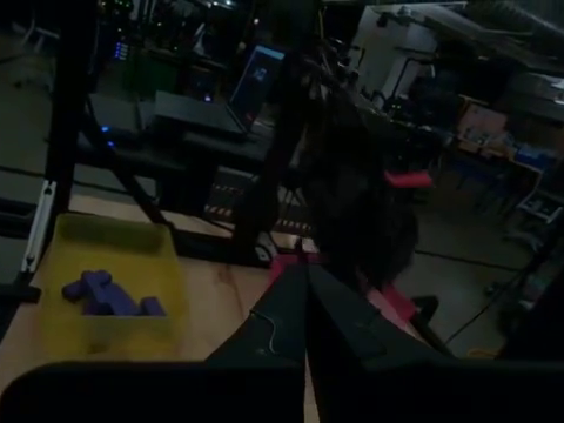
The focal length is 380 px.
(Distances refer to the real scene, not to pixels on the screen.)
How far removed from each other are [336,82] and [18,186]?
250.0 cm

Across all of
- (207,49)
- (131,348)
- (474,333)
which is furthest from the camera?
(207,49)

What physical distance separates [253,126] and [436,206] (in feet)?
14.905

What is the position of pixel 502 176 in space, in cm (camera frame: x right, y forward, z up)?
(291.3, 513.0, 45.9)

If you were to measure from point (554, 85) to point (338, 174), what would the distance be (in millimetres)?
6247

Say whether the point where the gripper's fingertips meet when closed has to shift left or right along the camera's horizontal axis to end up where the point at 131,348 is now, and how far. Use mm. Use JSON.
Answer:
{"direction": "left", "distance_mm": 213}

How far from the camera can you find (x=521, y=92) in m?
5.239

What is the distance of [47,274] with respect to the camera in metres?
0.513

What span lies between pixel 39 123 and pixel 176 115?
2949 millimetres

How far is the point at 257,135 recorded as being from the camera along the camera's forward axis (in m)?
1.142

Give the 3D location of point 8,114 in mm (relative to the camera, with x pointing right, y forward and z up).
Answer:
(-2405, 3236, 853)

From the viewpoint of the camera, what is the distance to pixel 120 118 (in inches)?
44.63

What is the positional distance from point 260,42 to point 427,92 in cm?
428.8

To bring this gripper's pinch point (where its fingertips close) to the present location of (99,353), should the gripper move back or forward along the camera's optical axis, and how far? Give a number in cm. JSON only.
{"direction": "forward", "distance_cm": 37.8}

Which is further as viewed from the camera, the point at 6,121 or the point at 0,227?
the point at 6,121

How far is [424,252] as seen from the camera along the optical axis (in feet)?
12.030

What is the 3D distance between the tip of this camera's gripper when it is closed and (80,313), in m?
0.527

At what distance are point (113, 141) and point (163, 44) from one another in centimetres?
329.3

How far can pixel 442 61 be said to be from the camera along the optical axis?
535.4 centimetres

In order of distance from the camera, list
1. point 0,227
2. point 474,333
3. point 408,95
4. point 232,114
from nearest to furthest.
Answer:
point 0,227, point 232,114, point 474,333, point 408,95

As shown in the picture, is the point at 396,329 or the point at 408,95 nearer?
the point at 396,329

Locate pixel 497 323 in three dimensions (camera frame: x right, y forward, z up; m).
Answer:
(1.579, 2.832, -0.824)

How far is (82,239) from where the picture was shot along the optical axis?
658 millimetres

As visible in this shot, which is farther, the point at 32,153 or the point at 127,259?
the point at 32,153

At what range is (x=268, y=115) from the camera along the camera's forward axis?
1.103 meters

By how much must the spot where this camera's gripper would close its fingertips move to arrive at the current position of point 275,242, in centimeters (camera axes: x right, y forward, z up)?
(-2.3, 82.4, -5.7)

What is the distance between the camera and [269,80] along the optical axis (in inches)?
42.89
